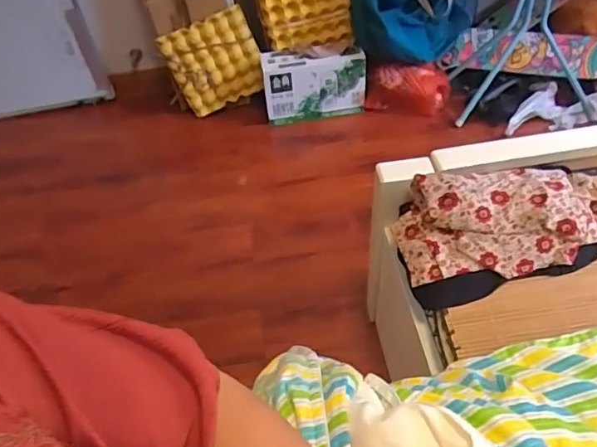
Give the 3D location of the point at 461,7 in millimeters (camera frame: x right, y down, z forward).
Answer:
(523, -696, 1697)

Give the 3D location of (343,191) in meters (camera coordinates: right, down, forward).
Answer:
(0.134, -0.095, 1.588)

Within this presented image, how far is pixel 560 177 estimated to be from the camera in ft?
2.842

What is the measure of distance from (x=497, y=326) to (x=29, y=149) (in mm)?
1708

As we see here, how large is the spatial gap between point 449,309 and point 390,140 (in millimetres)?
907

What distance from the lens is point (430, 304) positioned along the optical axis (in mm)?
848

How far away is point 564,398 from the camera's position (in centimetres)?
64.9

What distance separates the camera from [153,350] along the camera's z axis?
0.351m

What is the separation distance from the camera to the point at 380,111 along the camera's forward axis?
1773mm

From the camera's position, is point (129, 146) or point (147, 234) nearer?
point (147, 234)

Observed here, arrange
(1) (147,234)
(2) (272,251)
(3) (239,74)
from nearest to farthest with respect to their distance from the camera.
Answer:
(2) (272,251) < (1) (147,234) < (3) (239,74)

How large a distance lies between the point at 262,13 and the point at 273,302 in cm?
94.0

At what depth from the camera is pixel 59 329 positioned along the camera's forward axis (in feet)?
1.061

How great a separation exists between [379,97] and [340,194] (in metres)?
0.392

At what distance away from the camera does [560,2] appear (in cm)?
179.5

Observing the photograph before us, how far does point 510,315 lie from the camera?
2.644 feet

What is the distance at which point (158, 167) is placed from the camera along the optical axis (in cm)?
176.4

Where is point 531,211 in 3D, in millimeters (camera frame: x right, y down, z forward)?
(364, -18, 822)

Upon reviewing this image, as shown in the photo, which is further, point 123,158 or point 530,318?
point 123,158

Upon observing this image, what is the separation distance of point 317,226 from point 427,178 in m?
0.624

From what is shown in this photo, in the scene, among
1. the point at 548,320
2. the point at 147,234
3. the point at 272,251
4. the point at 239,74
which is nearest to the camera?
the point at 548,320

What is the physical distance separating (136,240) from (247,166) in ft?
1.361

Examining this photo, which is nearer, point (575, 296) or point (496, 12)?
point (575, 296)
